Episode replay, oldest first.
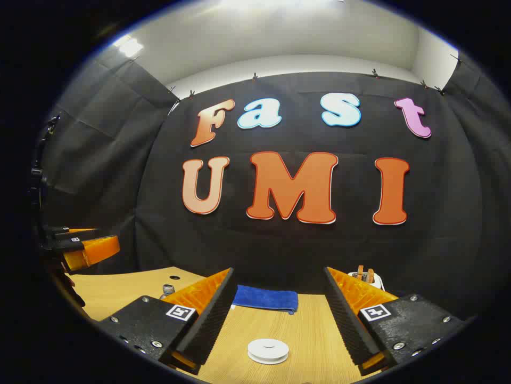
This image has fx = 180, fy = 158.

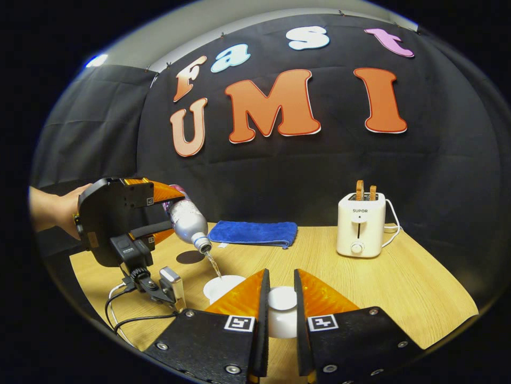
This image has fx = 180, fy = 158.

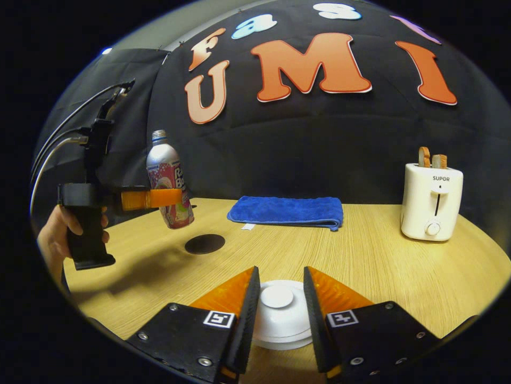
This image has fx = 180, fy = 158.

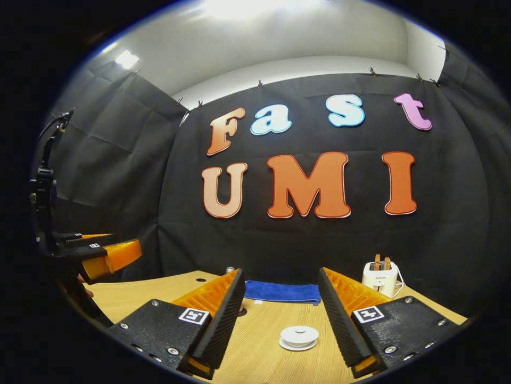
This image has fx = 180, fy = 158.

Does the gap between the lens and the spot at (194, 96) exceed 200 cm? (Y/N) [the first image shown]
N
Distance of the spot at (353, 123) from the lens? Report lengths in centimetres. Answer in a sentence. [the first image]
The range from the camera to the spot at (353, 123) is 59.6 cm.
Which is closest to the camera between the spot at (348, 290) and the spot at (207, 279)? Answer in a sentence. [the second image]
Of the spot at (348, 290) and the spot at (207, 279), the camera is closer to the spot at (348, 290).
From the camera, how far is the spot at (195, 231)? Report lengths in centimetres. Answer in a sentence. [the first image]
The camera is separated from the spot at (195, 231) by 75.8 cm.
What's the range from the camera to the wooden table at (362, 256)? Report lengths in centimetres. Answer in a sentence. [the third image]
The wooden table at (362, 256) appears at a camera distance of 21.6 cm.
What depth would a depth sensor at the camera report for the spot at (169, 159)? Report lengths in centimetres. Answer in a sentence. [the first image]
The spot at (169, 159) has a depth from the camera of 90.7 cm.
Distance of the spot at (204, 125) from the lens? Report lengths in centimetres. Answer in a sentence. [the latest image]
The spot at (204, 125) appears at a camera distance of 105.8 cm.
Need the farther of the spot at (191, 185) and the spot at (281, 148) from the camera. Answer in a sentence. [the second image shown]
Checking the spot at (191, 185) against the spot at (281, 148), the farther from the camera turns out to be the spot at (191, 185).
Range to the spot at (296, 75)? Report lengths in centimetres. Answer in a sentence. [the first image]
The depth at the spot at (296, 75) is 79.2 cm.
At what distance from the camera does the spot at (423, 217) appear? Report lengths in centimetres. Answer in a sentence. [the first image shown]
The range from the camera to the spot at (423, 217) is 40.1 cm.
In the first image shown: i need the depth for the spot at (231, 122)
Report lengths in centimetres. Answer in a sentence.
The spot at (231, 122) appears at a camera distance of 82.8 cm.
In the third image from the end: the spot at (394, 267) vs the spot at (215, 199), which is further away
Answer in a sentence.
Comparing the spot at (394, 267) with the spot at (215, 199), the object at greater depth is the spot at (215, 199).
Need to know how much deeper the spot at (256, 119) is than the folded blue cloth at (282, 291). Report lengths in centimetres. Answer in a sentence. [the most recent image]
From the camera, the spot at (256, 119) is more distant than the folded blue cloth at (282, 291) by 30.0 cm.
